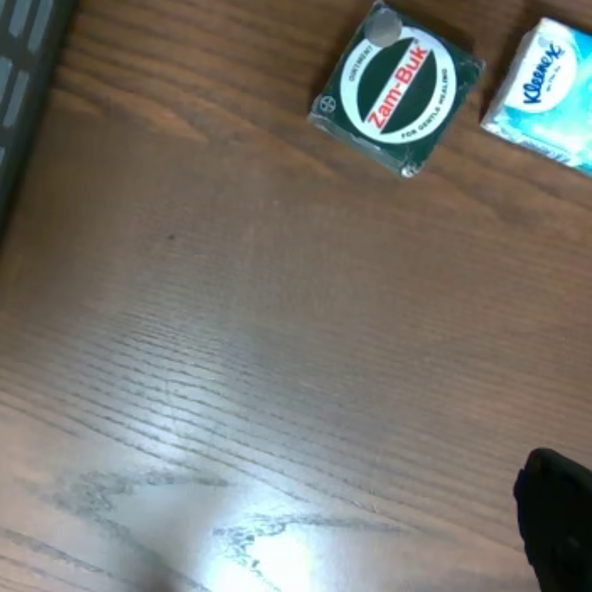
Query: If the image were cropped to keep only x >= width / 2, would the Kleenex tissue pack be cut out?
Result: no
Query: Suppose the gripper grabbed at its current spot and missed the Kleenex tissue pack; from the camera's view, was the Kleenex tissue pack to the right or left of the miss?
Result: right
